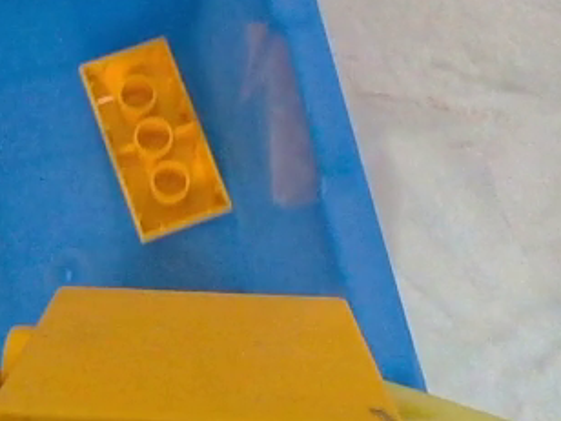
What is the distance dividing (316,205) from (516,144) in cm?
14.8

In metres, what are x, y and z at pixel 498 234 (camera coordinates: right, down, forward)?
(0.078, 0.008, 0.279)

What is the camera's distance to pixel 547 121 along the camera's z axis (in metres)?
0.290

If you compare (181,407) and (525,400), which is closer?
(181,407)

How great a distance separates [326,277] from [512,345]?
0.130 m

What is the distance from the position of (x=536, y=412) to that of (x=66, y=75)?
204 millimetres

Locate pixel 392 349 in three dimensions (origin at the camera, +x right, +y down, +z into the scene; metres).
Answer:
(0.021, 0.027, 0.151)

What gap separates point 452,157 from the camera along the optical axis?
11.08 inches

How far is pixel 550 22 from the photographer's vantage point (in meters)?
0.298

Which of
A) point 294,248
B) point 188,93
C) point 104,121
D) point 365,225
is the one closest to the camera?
point 365,225

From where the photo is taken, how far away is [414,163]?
278 mm

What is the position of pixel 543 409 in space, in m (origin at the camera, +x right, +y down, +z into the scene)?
(0.089, 0.067, 0.272)

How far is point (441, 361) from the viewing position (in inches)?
10.56

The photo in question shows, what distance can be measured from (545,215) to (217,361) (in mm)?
234

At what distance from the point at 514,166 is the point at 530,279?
4.2 centimetres

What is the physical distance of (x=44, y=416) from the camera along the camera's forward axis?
6.1cm

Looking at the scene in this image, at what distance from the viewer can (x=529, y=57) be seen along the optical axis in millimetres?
294

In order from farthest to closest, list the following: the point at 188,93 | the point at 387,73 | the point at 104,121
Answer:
1. the point at 387,73
2. the point at 188,93
3. the point at 104,121

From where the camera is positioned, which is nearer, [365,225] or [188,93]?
[365,225]

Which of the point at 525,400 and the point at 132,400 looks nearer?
the point at 132,400

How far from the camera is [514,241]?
280mm

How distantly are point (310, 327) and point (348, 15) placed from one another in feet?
0.721

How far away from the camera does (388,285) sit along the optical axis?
15.3 centimetres
